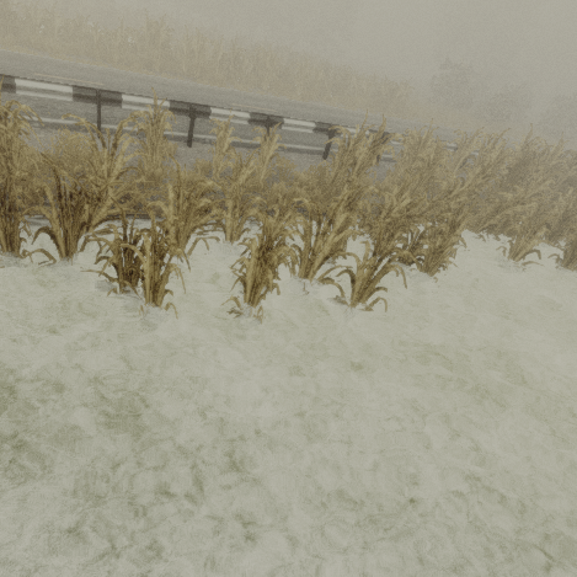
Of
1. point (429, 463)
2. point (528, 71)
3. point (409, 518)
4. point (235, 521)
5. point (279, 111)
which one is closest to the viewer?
point (235, 521)

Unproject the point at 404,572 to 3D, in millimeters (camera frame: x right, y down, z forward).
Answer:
(1015, 2543, 3596)

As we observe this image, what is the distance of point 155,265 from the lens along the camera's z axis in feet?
14.6

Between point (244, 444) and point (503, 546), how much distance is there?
2771 mm

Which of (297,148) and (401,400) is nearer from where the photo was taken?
(401,400)

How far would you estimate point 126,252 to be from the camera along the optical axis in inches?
180

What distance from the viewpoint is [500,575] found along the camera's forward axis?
3843 millimetres

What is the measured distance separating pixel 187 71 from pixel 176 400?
18.3 meters

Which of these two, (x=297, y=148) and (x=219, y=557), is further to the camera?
(x=297, y=148)

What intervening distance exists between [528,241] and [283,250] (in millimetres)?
6563

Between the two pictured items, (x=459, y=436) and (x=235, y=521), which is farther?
(x=459, y=436)

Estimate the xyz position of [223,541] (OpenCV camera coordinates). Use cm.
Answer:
(-57, 218, 334)

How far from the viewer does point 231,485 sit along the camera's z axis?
3766mm

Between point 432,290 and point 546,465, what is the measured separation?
3.80m

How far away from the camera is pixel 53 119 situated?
315 inches

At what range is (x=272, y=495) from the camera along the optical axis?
381cm

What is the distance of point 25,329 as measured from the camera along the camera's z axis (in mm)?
4558

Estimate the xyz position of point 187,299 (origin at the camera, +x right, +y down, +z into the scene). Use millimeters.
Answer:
(-1557, 172, 5884)

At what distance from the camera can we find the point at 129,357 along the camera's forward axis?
15.3 feet

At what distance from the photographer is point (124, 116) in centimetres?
932

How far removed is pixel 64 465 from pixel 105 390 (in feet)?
2.95

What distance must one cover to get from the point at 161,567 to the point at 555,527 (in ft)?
13.6

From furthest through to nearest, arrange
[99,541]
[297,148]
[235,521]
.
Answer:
[297,148], [235,521], [99,541]
